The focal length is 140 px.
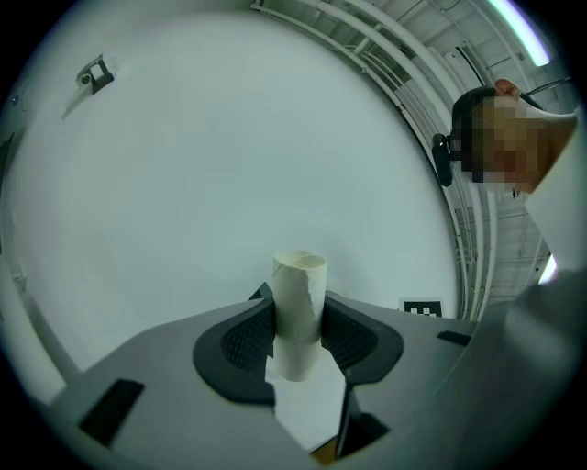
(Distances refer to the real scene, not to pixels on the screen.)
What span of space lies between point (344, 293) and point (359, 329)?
33.4 centimetres

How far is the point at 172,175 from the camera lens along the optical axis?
0.21 metres

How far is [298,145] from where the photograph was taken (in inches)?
12.98

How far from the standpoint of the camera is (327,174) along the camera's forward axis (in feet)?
1.17

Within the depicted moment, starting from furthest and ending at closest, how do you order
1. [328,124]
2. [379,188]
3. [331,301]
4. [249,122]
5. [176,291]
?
1. [379,188]
2. [328,124]
3. [249,122]
4. [176,291]
5. [331,301]

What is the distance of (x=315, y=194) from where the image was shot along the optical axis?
33.6 centimetres

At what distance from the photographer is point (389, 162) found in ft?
1.68

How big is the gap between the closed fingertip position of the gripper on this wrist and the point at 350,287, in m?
0.31

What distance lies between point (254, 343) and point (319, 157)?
1.340 feet

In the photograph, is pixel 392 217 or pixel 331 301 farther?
pixel 392 217

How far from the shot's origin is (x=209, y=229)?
239 mm

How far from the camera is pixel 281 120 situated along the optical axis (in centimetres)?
31.7

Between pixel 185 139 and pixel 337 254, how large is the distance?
45.3 cm

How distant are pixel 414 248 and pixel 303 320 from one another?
717 millimetres

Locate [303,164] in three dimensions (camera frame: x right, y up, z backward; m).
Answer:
(0.024, 0.174, -0.329)

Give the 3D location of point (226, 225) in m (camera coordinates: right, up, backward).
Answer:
(-0.130, 0.016, -0.252)

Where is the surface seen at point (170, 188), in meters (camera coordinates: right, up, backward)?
(-0.242, 0.088, -0.211)

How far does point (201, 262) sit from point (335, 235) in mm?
308

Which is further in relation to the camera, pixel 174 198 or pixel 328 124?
pixel 328 124

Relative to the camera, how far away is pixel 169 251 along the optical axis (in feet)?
0.67

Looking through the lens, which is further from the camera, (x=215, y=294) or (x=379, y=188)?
(x=379, y=188)

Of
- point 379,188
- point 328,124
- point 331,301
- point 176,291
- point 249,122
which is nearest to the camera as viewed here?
point 331,301

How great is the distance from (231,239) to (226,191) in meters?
0.10

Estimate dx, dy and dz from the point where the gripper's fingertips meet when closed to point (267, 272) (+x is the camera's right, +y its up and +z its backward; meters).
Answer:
(-0.062, -0.026, -0.165)

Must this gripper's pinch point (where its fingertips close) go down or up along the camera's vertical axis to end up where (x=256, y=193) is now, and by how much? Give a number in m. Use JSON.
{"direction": "up", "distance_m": 0.138}

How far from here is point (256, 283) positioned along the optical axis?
26.5cm

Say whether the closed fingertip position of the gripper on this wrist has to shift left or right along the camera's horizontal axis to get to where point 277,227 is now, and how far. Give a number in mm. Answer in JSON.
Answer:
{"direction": "left", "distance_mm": 42}
